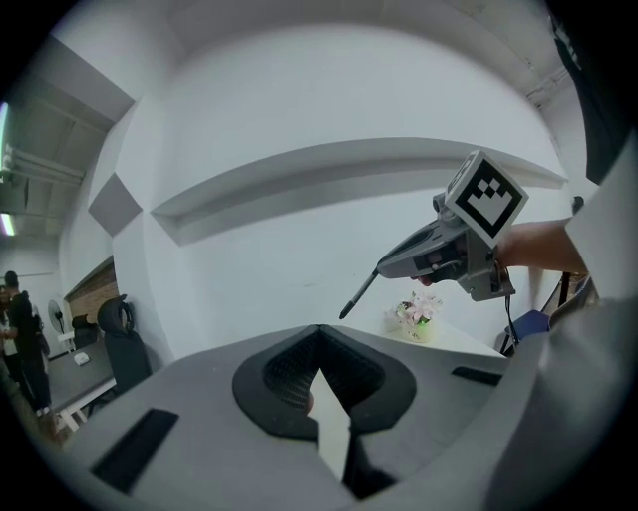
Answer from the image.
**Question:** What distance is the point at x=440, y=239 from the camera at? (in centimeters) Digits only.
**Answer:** 14.5

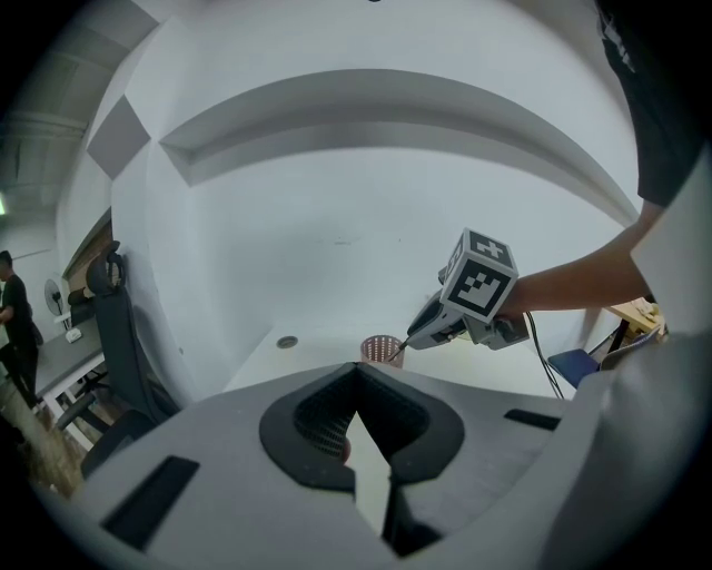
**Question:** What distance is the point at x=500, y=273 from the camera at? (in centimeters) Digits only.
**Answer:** 12.2

